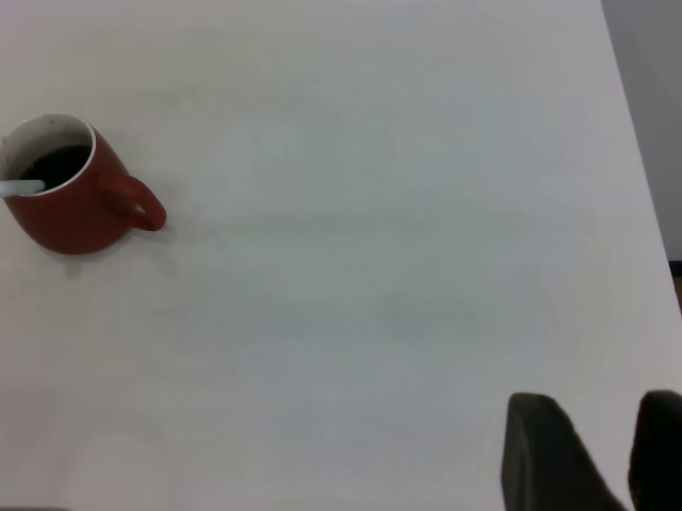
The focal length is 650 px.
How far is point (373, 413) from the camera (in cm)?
47.7
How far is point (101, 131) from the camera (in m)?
0.621
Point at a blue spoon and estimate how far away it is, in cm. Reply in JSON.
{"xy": [19, 188], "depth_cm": 50.4}
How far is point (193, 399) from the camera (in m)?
0.486
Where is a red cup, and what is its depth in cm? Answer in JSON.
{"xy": [76, 208], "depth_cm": 50.8}
